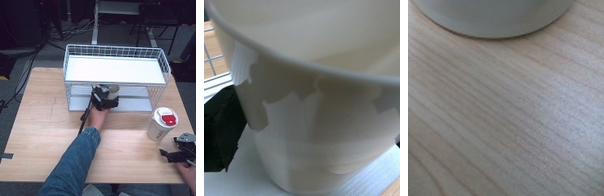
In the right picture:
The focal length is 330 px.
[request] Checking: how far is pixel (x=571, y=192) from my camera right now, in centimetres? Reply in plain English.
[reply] The depth of pixel (x=571, y=192) is 9.8 cm.
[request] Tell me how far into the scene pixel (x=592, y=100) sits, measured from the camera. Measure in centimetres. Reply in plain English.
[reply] In camera coordinates, pixel (x=592, y=100) has a depth of 11.1 cm.
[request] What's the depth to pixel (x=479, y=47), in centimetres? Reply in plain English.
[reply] In camera coordinates, pixel (x=479, y=47) has a depth of 11.5 cm.
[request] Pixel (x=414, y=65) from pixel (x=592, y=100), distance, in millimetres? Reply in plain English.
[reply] Pixel (x=414, y=65) and pixel (x=592, y=100) are 61 mm apart.
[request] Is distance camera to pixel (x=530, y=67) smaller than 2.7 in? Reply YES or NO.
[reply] NO
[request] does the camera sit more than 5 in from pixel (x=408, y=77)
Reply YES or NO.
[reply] NO
